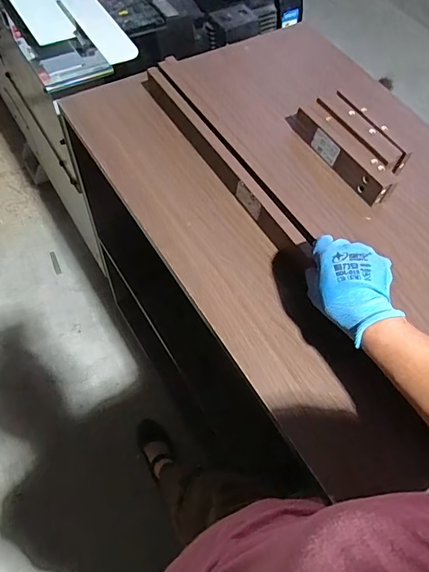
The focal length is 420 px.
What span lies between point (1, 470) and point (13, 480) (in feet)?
0.164

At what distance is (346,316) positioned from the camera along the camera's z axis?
481 mm

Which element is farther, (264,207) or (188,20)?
(188,20)

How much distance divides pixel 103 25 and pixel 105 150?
371 millimetres

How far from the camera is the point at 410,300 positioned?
62.7 centimetres

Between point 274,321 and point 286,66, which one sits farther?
point 286,66

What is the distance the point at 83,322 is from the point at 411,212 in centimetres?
118.4

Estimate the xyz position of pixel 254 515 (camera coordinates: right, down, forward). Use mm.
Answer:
(43, 247, 450)

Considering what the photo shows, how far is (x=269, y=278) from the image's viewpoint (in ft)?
2.025

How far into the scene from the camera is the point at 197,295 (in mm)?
595

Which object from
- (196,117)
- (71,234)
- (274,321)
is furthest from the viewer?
(71,234)

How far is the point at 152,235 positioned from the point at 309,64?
21.64 inches

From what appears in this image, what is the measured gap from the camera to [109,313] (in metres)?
1.549

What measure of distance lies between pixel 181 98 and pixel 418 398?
23.39 inches

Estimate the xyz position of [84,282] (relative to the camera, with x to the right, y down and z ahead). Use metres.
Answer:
(-0.503, -0.013, 1.613)

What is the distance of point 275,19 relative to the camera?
3.702ft

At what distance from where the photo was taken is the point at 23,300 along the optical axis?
1.547 m

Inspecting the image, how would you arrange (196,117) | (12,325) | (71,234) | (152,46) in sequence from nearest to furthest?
(196,117)
(152,46)
(12,325)
(71,234)

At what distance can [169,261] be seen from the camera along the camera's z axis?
62.1cm

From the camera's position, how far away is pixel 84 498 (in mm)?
1287

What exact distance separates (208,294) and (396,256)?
31.0 cm

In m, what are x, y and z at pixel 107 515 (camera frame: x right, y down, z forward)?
(-0.324, 0.697, 1.265)

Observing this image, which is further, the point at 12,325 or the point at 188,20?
the point at 12,325
